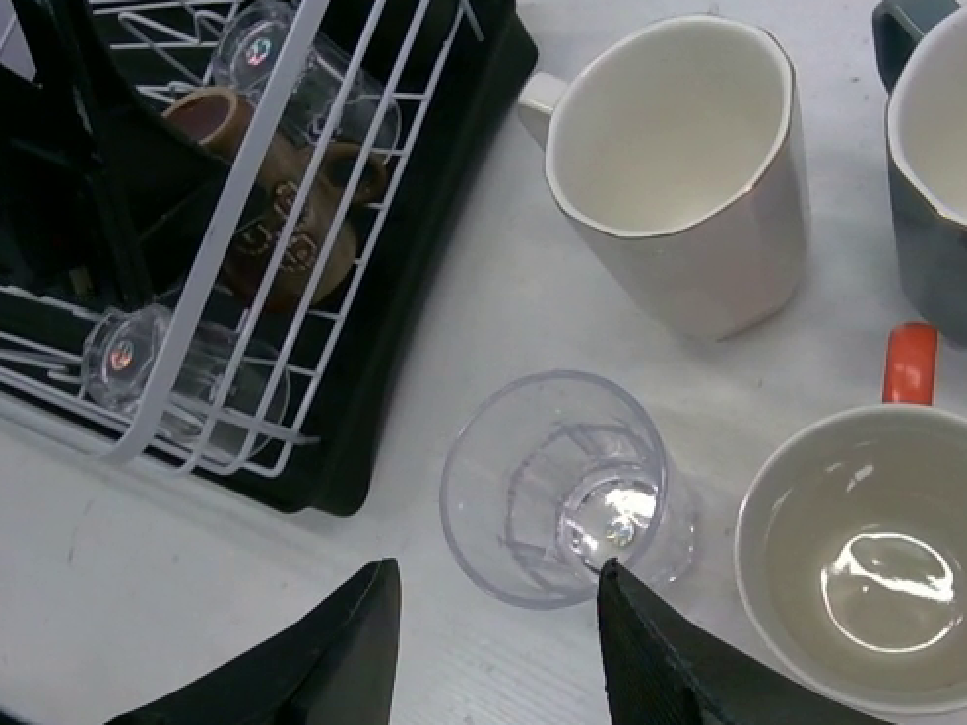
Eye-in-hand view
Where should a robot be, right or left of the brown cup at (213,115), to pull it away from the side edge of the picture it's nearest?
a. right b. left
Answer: a
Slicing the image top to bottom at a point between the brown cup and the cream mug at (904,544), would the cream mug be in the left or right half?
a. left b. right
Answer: b
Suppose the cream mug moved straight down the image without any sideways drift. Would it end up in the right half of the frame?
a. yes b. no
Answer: a
